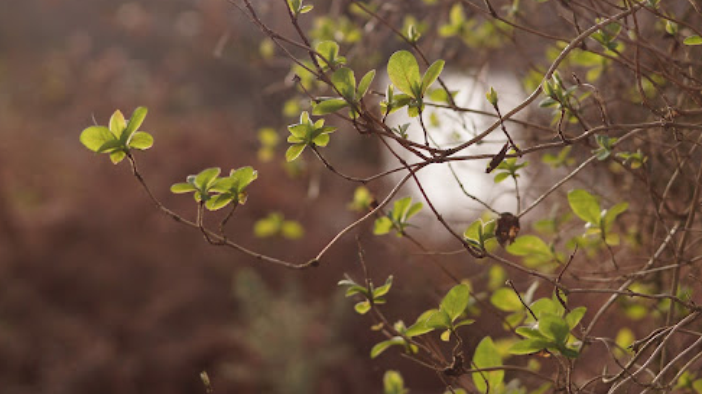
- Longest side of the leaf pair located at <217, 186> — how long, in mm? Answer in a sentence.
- Along its longest axis, the leaf pair located at <217, 186> measures 48 millimeters.
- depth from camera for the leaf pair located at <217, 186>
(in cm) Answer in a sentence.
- The leaf pair located at <217, 186> sits 63.3 centimeters from the camera.
